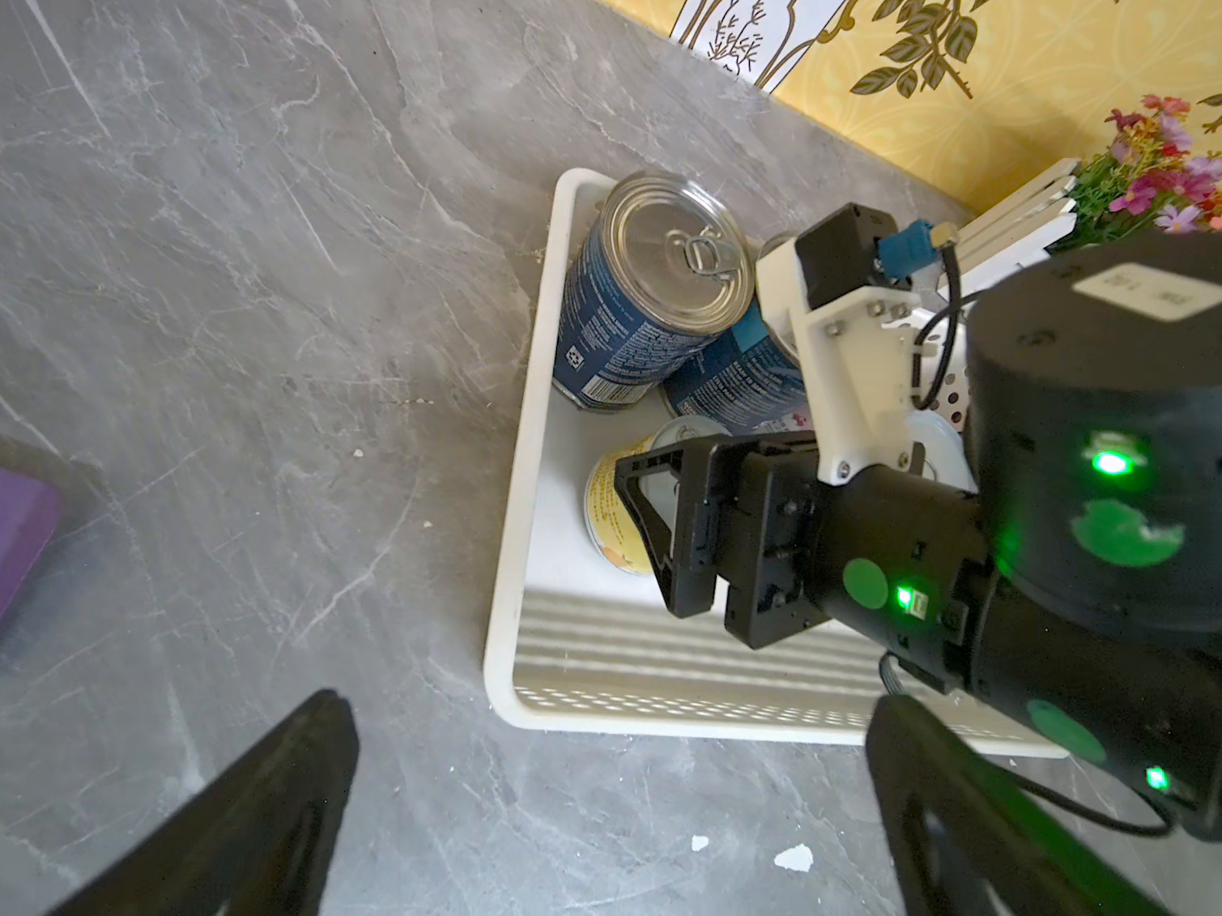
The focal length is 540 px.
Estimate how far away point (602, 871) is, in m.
0.270
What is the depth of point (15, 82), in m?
0.277
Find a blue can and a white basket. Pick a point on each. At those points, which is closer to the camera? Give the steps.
Blue can: at (660, 279), depth ≈ 25.9 cm
White basket: at (595, 661), depth ≈ 29.9 cm
Comparison: 25.9 < 29.9
Answer: blue can
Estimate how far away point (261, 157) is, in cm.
31.6
